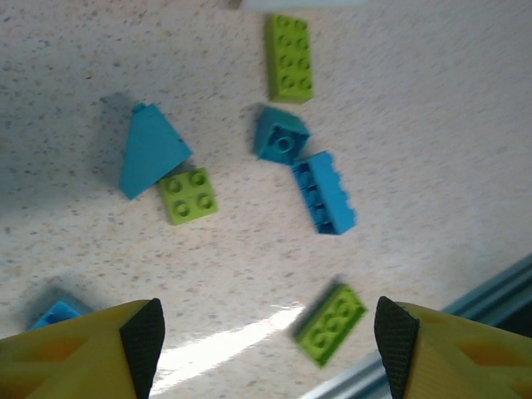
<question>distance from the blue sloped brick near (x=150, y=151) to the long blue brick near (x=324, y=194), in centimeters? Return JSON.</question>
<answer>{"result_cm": 12.6}</answer>
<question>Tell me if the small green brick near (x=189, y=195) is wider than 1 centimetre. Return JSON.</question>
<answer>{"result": true}</answer>
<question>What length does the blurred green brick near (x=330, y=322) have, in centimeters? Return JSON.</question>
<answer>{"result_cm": 6.3}</answer>
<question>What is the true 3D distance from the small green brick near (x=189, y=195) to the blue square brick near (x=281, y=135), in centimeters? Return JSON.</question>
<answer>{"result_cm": 8.1}</answer>
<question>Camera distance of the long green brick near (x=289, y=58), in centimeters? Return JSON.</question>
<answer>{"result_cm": 24.8}</answer>
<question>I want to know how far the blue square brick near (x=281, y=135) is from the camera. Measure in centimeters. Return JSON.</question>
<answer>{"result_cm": 23.9}</answer>
